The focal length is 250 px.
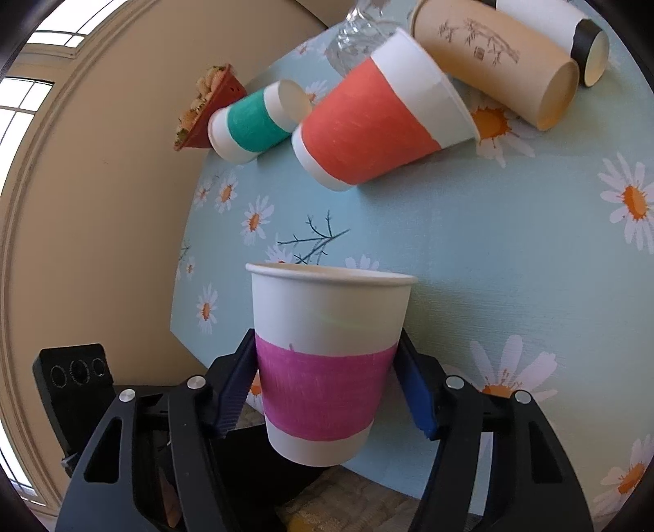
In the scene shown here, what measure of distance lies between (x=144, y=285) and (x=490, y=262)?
2.382 feet

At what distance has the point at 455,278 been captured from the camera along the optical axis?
11.3cm

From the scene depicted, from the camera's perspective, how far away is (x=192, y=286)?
1.091 ft

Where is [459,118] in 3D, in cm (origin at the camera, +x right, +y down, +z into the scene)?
(5.8, -6.5, 8.0)

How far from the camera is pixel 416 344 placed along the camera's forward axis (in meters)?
0.121

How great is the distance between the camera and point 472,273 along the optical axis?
0.354ft

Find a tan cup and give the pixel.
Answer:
(502,61)

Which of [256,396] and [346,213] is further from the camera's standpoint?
[256,396]

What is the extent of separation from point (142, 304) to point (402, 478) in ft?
2.301

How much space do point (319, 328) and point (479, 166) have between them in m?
0.120

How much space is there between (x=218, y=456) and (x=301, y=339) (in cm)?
29.0

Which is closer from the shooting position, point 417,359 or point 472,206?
point 417,359

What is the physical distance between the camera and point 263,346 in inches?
3.65

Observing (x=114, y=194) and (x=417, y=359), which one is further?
(x=114, y=194)

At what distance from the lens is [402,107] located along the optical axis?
86 mm

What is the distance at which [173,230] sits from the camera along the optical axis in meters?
0.613

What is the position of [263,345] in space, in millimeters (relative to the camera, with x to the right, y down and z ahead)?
(-24, 28, 92)

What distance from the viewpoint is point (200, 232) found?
34.6 centimetres
